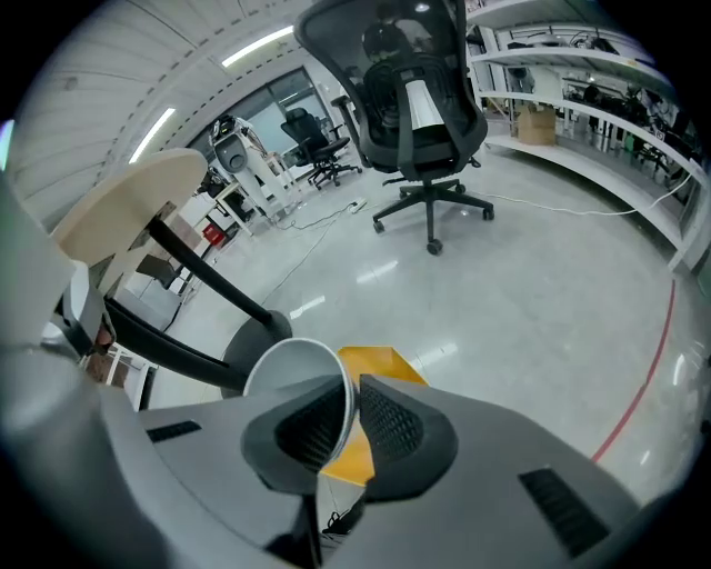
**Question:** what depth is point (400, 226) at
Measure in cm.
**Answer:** 95 cm.

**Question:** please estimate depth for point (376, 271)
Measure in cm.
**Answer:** 80 cm.

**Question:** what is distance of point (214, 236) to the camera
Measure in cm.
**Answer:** 375 cm.

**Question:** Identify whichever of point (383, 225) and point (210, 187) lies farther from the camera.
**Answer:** Point (210, 187).

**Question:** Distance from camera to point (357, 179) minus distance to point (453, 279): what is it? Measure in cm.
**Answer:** 131 cm.

